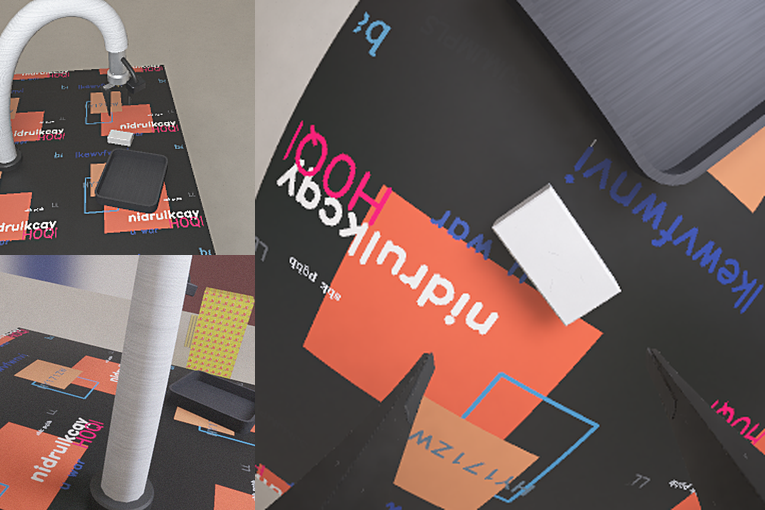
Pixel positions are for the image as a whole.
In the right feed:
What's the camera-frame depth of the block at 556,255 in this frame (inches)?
About 8.1 inches.
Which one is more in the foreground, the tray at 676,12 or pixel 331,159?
The tray at 676,12.
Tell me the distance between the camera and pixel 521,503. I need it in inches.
About 11.8 inches.
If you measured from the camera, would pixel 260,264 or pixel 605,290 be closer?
Pixel 605,290.
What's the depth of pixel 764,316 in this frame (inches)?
About 9.2 inches.
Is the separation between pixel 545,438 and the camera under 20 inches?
Yes.
